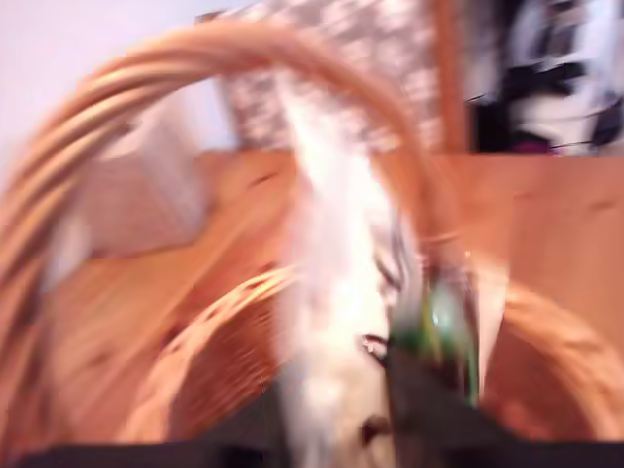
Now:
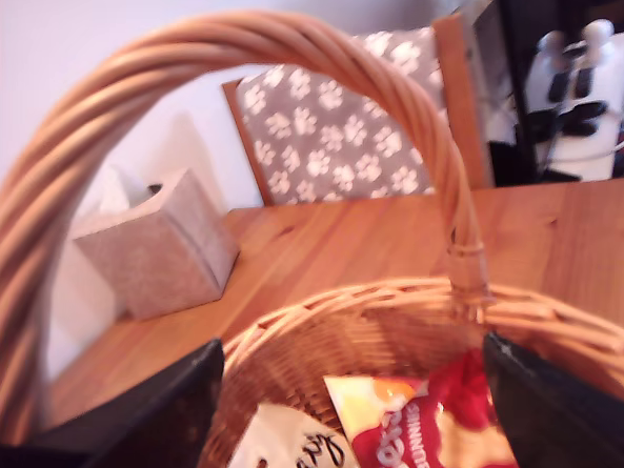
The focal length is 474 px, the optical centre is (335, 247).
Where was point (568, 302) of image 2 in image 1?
[530, 275]
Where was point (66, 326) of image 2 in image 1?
hidden
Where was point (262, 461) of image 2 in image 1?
hidden
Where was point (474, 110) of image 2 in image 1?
[460, 74]
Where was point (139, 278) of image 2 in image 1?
[111, 219]
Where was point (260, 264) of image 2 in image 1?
[235, 212]
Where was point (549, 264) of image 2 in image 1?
[516, 237]
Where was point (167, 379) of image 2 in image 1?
on the gripper
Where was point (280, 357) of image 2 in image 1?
[260, 319]
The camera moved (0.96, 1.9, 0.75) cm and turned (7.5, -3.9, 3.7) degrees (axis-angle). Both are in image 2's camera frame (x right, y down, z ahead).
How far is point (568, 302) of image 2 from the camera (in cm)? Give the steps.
Same point in image 1: (530, 275)
Lens distortion: small
Corrected for the turn = (530, 275) rotated by (-7.5, 3.9, -3.7) degrees = (576, 326)
Parallax in y = 326 − 302 = 24 px
Pixels from centre = 326 − 247 = 79 px
Depth = (focal length × move down − pixels from centre × move ahead) ÷ parallax = (474 × 1.9 − 79 × 0.75) ÷ 24 = (900.6 − 59.25) ÷ 24 = 841.35 ÷ 24 = 35.1 cm
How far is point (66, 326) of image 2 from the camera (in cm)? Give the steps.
Same point in image 1: hidden, so can't triangulate
Depth by eye ≈ 53.8 cm
